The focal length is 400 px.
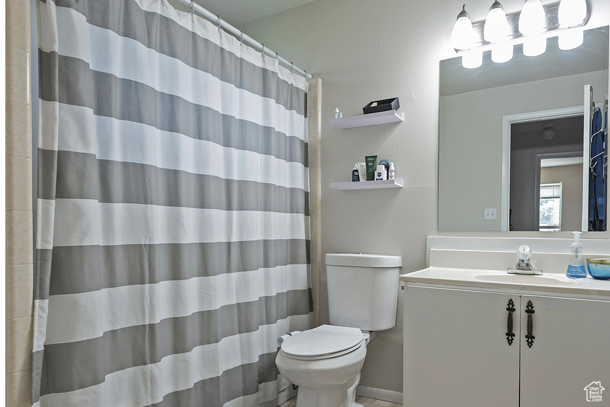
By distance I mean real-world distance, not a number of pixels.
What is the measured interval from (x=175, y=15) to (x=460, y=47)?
1.42m

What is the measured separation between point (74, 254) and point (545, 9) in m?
2.30

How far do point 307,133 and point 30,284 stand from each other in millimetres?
1759

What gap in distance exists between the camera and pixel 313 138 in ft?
8.51

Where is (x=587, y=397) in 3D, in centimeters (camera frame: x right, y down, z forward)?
(99, 68, 141)

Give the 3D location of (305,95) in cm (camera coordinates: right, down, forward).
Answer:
(0, -69, 258)

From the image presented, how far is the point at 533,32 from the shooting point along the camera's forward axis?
6.38ft

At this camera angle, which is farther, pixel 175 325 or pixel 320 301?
pixel 320 301

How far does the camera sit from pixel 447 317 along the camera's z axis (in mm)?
1648

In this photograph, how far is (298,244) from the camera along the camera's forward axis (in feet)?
7.86

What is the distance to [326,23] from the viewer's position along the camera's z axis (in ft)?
8.53

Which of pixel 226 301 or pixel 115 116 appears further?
pixel 226 301

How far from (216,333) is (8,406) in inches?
30.6

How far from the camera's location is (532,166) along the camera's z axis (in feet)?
6.49

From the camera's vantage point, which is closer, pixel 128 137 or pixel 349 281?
pixel 128 137

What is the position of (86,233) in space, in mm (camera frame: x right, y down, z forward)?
(-722, 98, 1323)

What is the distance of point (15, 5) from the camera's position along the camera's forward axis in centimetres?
120

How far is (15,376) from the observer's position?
3.89 feet

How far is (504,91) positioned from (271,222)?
1385 mm

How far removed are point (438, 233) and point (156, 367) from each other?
1531mm

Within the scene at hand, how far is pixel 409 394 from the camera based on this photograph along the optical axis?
172 centimetres

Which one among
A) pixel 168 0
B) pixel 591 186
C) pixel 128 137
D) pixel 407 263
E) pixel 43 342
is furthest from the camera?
pixel 168 0

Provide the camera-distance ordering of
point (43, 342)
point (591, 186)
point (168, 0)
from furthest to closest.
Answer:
1. point (168, 0)
2. point (591, 186)
3. point (43, 342)
